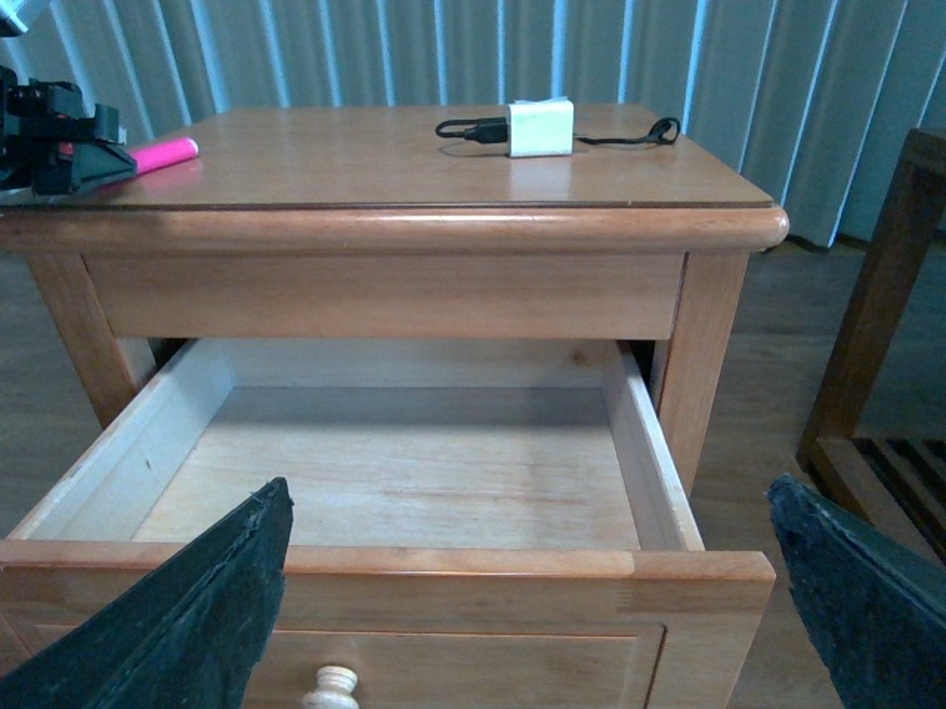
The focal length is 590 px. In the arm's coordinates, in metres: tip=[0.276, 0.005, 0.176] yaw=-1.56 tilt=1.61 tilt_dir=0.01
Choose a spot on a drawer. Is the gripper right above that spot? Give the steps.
Drawer: at (368, 562)
Where the gripper would land: below the image
Offset right in the image ≈ -0.055 m
Offset up in the image ≈ 0.095 m
Image right, in the arm's axes = (cos(yaw), sin(yaw)) = (cos(-1.56), sin(-1.56)) = (0.011, -1.000)
Image up, in the arm's axes = (-sin(yaw), cos(yaw)) = (1.000, 0.011)
Move = offset right · image right + offset up · image up = -0.055 · (0.011, -1.000) + 0.095 · (1.000, 0.011) = (0.094, 0.056) m
Target = tip + move = (0.276, 0.005) + (0.094, 0.056) = (0.370, 0.061) m
Length of the move = √(0.094² + 0.056²) = 0.109 m
Lined up (within 0.02 m)? 0.109 ≥ 0.02, so no
